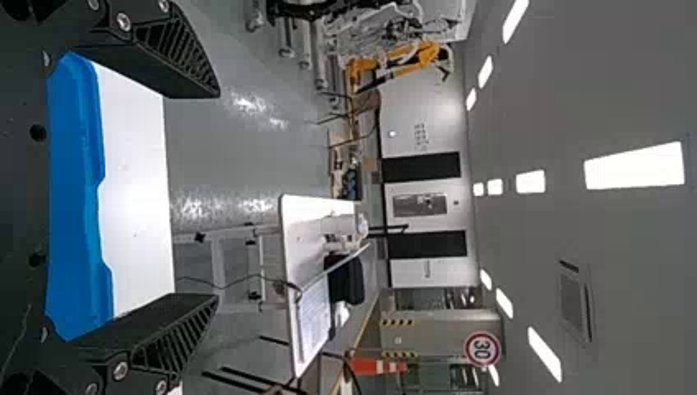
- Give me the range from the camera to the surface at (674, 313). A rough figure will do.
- 2.4 m
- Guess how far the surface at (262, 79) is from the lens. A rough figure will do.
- 2.8 m
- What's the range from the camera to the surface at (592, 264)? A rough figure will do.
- 3.4 m
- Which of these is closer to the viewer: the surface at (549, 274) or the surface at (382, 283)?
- the surface at (549, 274)
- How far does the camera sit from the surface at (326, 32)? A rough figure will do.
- 4.4 m
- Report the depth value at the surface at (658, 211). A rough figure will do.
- 2.5 m
